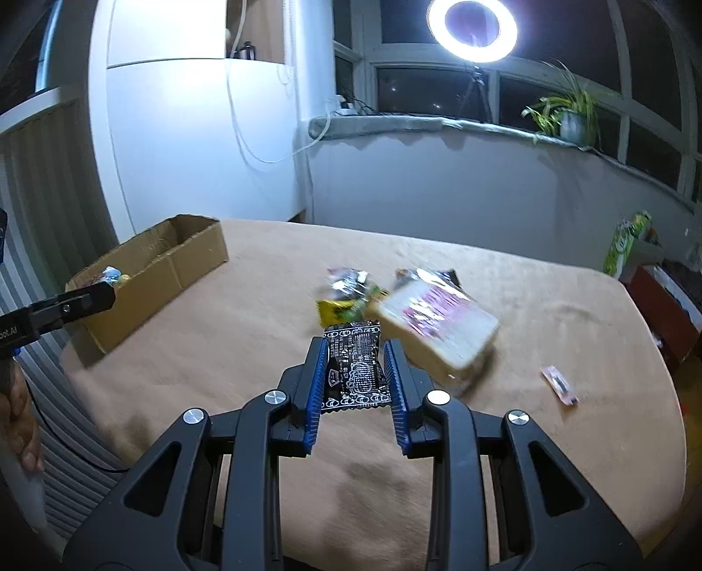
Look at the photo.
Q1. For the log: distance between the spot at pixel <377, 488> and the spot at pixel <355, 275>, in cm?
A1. 21.9 cm

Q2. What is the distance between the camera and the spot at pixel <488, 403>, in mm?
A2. 183 mm

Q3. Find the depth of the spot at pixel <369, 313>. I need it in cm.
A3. 24.0 cm

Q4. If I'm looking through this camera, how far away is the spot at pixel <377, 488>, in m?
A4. 0.136 m

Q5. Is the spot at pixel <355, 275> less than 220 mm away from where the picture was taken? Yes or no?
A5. no

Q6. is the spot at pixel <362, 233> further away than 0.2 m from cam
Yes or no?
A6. yes

